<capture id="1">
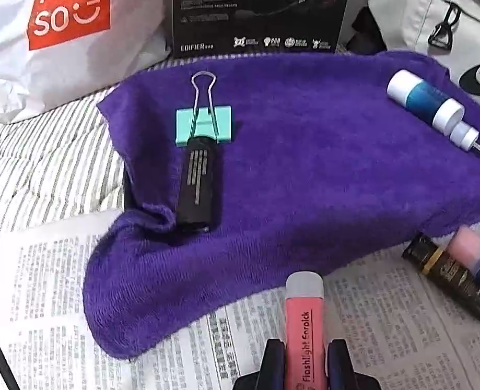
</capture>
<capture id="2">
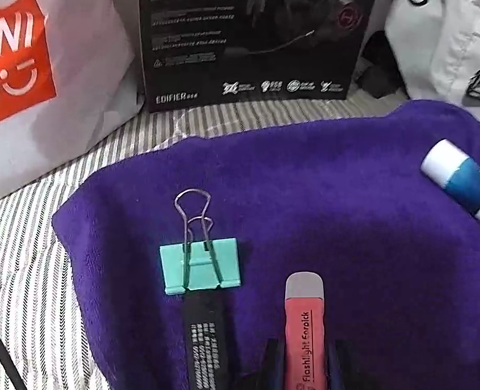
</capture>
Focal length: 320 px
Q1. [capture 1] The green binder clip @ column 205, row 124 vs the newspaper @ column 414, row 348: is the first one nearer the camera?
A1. no

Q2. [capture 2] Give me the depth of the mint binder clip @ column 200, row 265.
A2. approx. 16.5 cm

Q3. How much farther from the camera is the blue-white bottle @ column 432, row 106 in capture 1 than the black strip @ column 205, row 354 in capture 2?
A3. 12.1 cm

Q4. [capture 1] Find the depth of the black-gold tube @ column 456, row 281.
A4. approx. 14.6 cm

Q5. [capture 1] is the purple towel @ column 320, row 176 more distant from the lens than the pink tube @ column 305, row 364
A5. yes

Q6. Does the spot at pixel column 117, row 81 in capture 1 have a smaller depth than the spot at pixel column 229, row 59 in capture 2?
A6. no

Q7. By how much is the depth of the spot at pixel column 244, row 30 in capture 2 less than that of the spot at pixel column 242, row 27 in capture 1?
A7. 9.7 cm

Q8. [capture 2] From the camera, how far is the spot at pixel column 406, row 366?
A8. approx. 13.2 cm

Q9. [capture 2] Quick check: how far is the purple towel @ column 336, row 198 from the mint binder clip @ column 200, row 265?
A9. approx. 10.7 cm

